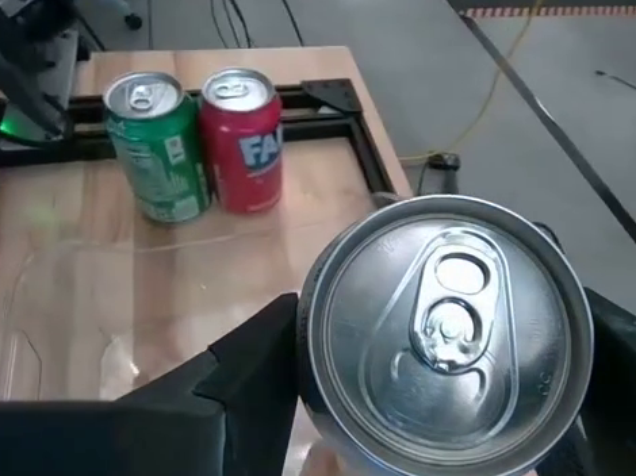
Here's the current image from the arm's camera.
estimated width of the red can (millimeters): 60
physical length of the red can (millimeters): 123
